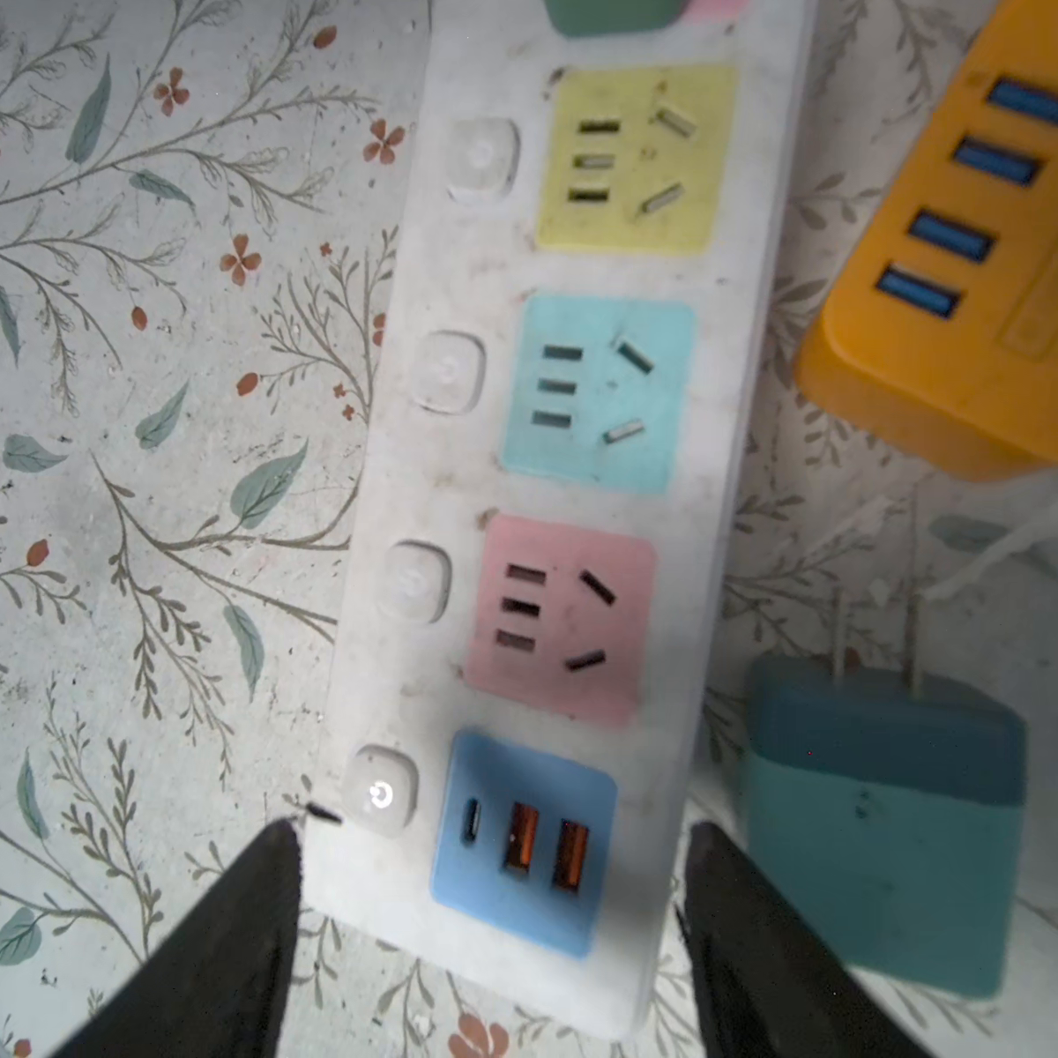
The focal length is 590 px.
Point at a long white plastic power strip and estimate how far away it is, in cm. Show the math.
Pixel: (438, 487)
Endpoints: (365, 463), (729, 522)
Size in the image = sqrt((729 - 365)**2 + (522 - 463)**2) = 369 px
Physical size ~ 7.6 cm
Distance from the camera = focal length * physical size / size in the image = 590 * 7.6 / 369 = 12.2 cm
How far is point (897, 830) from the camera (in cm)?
10.1
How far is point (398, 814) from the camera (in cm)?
12.6
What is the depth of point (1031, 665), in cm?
11.7
